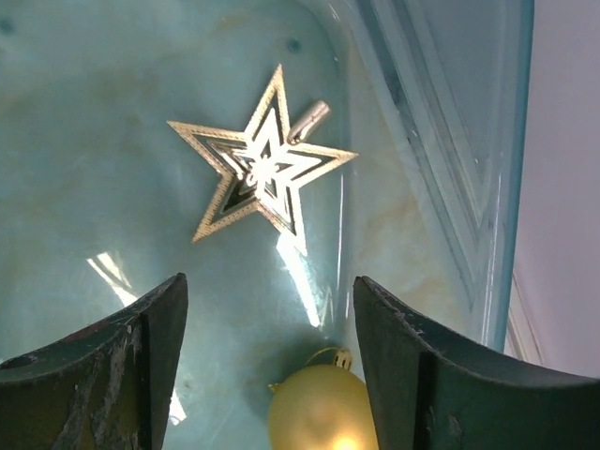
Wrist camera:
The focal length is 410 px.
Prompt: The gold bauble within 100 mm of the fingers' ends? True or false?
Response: True.

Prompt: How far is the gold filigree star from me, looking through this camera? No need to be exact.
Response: Approx. 207 mm.

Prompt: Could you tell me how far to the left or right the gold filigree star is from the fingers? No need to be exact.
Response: 4 mm to the left.

